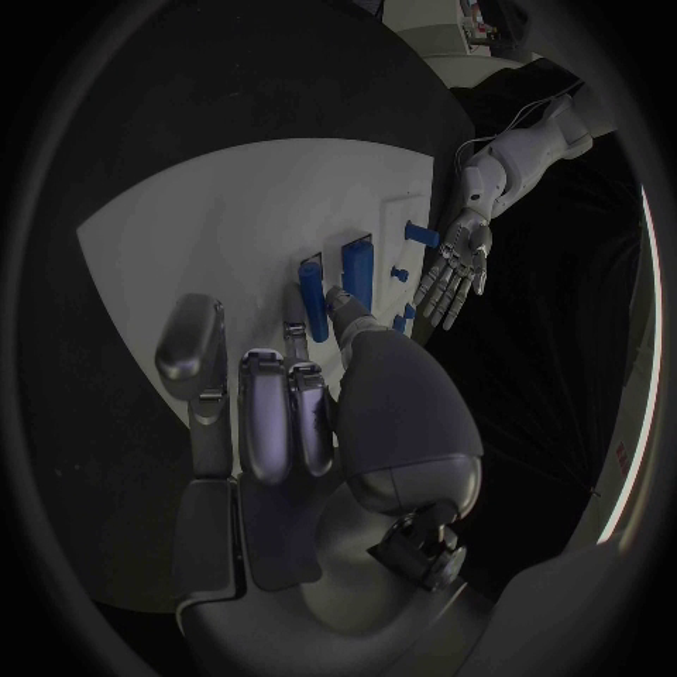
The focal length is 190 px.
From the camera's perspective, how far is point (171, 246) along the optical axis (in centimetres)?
7.3

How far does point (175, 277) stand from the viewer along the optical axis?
0.080m

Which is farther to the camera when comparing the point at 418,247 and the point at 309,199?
the point at 418,247

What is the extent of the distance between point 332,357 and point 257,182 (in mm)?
155

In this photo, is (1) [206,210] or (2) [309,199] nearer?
(1) [206,210]

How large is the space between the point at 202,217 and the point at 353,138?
0.132 m

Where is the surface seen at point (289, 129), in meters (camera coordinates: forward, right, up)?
(0.094, -0.029, 0.110)

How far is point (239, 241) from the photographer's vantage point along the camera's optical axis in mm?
101

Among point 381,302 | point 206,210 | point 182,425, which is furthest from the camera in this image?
point 381,302

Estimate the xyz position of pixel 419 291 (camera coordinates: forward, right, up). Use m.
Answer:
(0.331, 0.159, 0.070)

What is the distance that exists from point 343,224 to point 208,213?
0.109 metres

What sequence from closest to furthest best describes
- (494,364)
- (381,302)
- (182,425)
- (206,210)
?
(206,210) → (182,425) → (381,302) → (494,364)

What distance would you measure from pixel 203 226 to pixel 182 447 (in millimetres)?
132

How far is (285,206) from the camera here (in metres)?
0.115

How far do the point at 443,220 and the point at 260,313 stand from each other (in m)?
0.423

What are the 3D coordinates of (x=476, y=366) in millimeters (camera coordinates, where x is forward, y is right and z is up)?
(724, 645, -103)

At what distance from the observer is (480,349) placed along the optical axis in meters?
0.720

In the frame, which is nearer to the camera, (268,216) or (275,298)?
(268,216)

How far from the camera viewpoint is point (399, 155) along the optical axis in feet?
0.580

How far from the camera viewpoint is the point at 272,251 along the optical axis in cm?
12.0

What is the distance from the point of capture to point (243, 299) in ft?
0.380

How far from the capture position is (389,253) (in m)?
0.215
